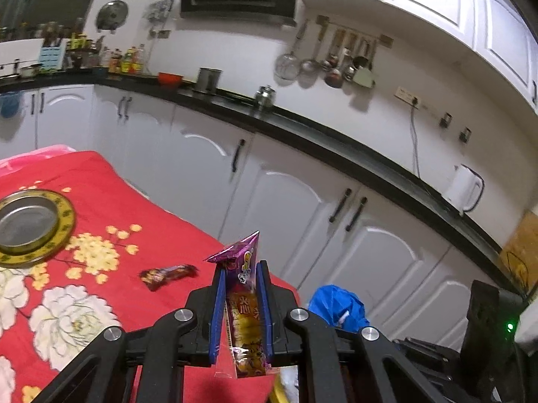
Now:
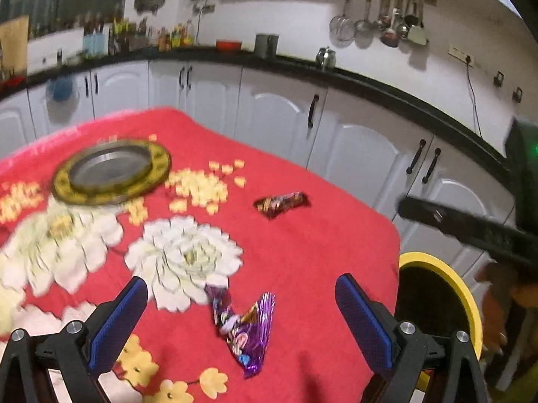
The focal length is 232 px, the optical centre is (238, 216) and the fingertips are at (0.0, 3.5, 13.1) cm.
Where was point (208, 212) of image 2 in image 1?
[97, 282]
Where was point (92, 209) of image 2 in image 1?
[6, 268]
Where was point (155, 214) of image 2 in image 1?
[54, 280]
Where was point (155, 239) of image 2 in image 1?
[52, 306]
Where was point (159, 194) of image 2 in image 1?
[60, 259]
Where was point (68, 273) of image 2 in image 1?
out of view
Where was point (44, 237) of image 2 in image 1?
out of view
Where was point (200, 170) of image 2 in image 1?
[98, 235]
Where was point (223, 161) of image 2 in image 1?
[120, 225]
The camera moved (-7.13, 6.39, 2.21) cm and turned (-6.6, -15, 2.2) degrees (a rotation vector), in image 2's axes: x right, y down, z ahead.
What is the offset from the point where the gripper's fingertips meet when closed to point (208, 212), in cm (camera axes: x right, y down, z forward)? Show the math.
In image 1: (97, 282)
Lens distortion: too large to triangulate
Estimated depth ≈ 27.5 cm
Right of the camera = (x − centre x) × depth ÷ focal length = (208 − 238) × 27.5 ÷ 232 = -3.6 cm
Down from the camera = (y − centre y) × depth ÷ focal length = (212 − 216) × 27.5 ÷ 232 = -0.5 cm
Offset = (right, down, depth) − fingertips = (-3.6, -0.5, 27.5) − (0.0, 3.5, 13.1) = (-3.6, -4.0, 14.4) cm
Between the fingers? no
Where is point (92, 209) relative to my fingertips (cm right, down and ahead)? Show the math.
In image 1: (6, 268)
Lens distortion: too large to triangulate
Estimated depth ≈ 23.8 cm
Right of the camera ≈ -17.5 cm
Down from the camera ≈ -0.9 cm
Offset = (right, down, depth) − fingertips = (-17.5, -0.9, 23.8) − (0.0, 3.5, 13.1) = (-17.5, -4.4, 10.7) cm
Between the fingers? no
